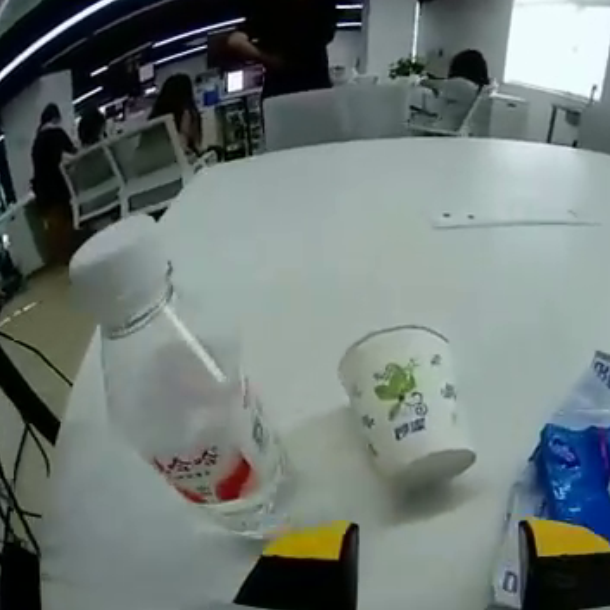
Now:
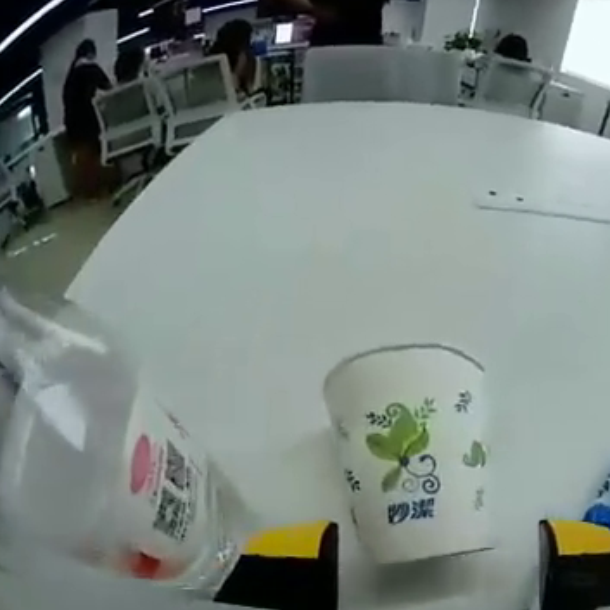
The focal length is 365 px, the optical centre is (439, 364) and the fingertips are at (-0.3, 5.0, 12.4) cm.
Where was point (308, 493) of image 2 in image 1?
[334, 451]
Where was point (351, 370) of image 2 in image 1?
[357, 351]
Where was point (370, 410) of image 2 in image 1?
[374, 372]
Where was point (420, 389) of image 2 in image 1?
[406, 354]
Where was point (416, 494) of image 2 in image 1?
[412, 416]
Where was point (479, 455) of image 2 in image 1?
[452, 392]
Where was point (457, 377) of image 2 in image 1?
[430, 346]
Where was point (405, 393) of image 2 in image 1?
[396, 357]
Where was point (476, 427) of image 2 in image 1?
[447, 375]
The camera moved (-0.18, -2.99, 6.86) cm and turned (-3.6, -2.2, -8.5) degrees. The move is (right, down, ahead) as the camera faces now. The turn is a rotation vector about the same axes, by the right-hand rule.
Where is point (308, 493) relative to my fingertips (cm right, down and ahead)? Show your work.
Match in image 1: (334, 451)
Lens distortion: too large to triangulate
Depth ~ 16.2 cm
Right of the camera ~ -6.4 cm
Down from the camera ~ 6.3 cm
Offset = (right, down, depth) - fingertips = (-6.4, 6.3, 16.2) - (-0.3, 5.0, 12.4) = (-6.1, 1.3, 3.8) cm
Is that point where the fingertips would close? no
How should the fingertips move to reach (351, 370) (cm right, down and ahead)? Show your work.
Match in image 1: (357, 351)
Lens distortion: small
Without the rotation = (357, 351) rotated by (3.6, 2.2, 8.5) degrees = (376, 317)
Shift in y = 317 - 370 = -53 px
Pixels from centre = 317 - 364 = -47 px
Depth = (focal length * move down - pixels from centre * move ahead) / shift = (365 * (-2.99) - (-47) * 6.86) / (-53) = (-1091.35 - (-322.42)) / (-53) = -768.93 / (-53) = 14.5 cm
Right of the camera = (x - centre x) * depth / focal length = (351 - 439) * 14.5 / 365 = -3.5 cm
Down from the camera = (y - centre y) * depth / focal length = (370 - 364) * 14.5 / 365 = 0.2 cm
Offset = (right, down, depth) - fingertips = (-3.5, 0.2, 14.5) - (-0.3, 5.0, 12.4) = (-3.2, -4.8, 2.1) cm
Is that point where the fingertips would close? no
